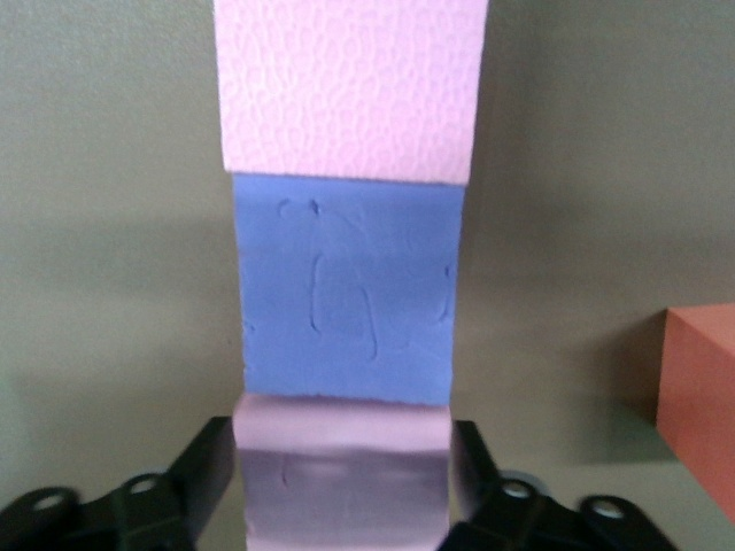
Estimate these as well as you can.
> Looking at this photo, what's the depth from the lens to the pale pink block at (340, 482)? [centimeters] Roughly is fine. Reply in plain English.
Somewhere near 13 cm.
